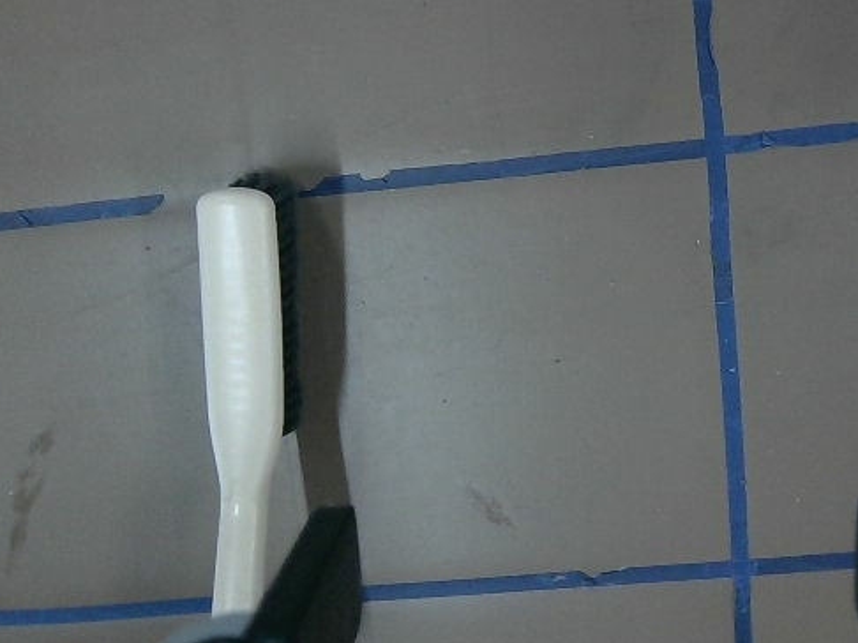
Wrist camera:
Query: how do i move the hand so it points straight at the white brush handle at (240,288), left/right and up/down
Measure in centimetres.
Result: 15.9 left, then 0.0 up
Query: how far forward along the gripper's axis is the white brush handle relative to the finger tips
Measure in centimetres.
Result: 24.2
